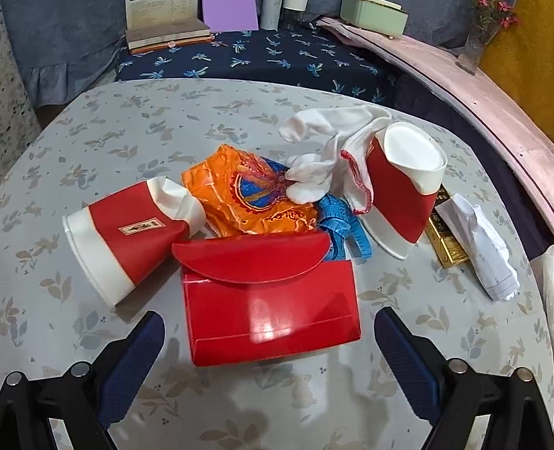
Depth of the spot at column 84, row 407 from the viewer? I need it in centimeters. Approximately 4.5 cm
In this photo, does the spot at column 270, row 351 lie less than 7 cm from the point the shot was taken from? No
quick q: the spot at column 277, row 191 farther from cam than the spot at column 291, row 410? Yes
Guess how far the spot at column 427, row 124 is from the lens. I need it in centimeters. Approximately 37.9 cm
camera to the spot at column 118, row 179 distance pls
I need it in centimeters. Approximately 22.0 cm
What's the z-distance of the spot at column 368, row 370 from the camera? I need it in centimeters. Approximately 15.1 cm
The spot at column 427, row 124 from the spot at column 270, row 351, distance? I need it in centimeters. Approximately 42.6 cm
